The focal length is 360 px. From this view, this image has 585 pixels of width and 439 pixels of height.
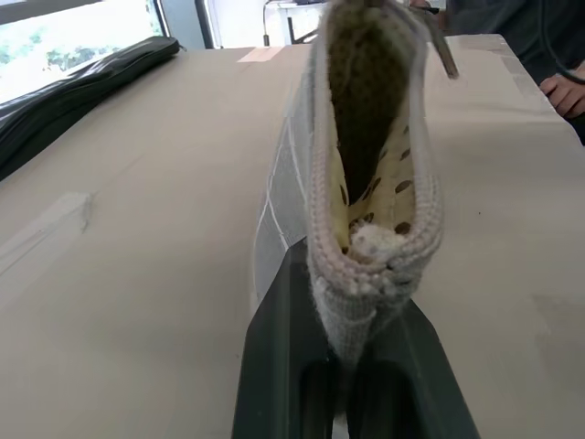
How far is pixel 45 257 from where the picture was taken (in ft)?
0.82

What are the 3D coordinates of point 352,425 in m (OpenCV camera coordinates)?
(0.011, 0.037, 0.065)

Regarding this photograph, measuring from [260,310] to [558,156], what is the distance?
11.53 inches

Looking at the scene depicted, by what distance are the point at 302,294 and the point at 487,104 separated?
361 millimetres

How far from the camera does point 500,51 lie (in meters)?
0.47

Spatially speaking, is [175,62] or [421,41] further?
[175,62]

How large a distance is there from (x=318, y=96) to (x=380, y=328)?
0.152ft

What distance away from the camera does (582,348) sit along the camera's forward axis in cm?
15.0

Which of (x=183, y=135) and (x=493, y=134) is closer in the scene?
(x=493, y=134)

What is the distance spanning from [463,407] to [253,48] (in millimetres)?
688

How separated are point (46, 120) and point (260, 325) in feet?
1.53

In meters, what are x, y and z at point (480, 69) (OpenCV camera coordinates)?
(0.226, -0.185, 0.427)

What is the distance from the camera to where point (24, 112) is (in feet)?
1.26

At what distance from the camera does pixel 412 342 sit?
61 millimetres

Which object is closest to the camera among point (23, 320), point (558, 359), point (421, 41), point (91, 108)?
point (421, 41)

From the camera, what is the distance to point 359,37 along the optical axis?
0.311ft

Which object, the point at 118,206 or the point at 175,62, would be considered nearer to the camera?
the point at 118,206

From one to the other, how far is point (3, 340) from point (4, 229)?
5.10 inches

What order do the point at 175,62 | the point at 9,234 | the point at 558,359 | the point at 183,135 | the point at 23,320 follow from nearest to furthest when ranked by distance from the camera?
the point at 558,359
the point at 23,320
the point at 9,234
the point at 183,135
the point at 175,62

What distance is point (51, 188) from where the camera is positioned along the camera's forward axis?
32.8 cm

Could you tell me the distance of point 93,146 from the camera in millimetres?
392

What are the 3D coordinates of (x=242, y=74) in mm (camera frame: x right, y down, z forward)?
(-73, -217, 525)

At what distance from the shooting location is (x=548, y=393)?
0.451 ft
